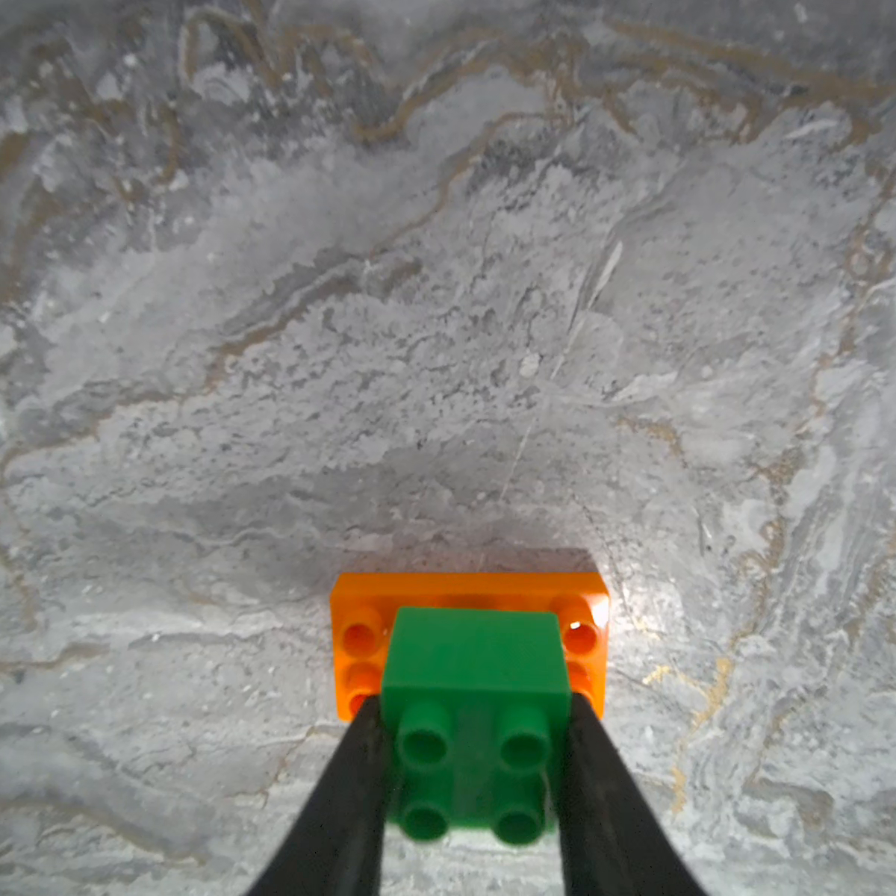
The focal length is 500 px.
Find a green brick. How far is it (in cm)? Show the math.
Position in the image: (478, 682)
Edge pixels: (383, 721), (565, 730)
Apparent span = √((565 - 383)² + (730 - 721)²) = 182 px
Actual span ≈ 3.0 cm
Distance = focal length · actual span / apparent span = 500 · 3.0 / 182 = 8.2 cm
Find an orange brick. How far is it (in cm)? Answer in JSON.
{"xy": [368, 595], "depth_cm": 11.2}
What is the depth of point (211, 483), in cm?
11.8
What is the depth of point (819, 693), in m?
0.13
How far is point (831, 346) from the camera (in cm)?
11.2
